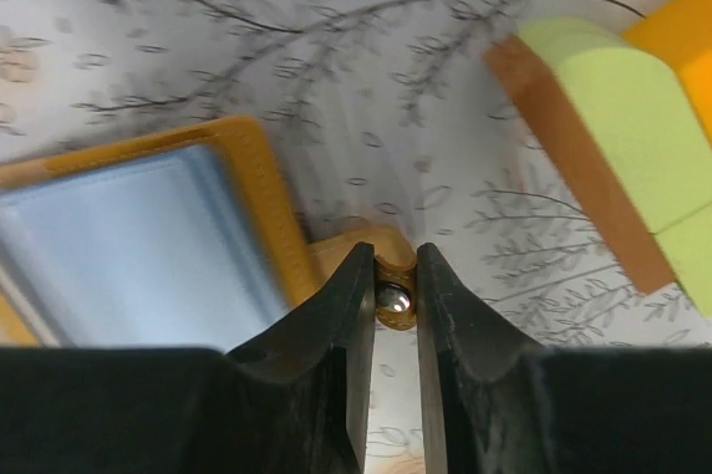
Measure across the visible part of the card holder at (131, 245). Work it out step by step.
Actual span ~ 6.9 cm
Edge pixels: (26, 294), (253, 236)
Span in the image = sqrt((253 - 26)**2 + (294 - 236)**2) = 234 px
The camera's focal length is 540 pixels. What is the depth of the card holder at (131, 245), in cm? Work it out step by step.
Distance = focal length * actual span / span in the image = 540 * 6.9 / 234 = 15.9 cm
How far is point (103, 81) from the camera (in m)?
0.13
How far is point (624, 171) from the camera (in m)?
0.11
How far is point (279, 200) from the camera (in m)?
0.14
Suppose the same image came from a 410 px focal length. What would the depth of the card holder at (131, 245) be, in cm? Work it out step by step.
Distance = focal length * actual span / span in the image = 410 * 6.9 / 234 = 12.1 cm
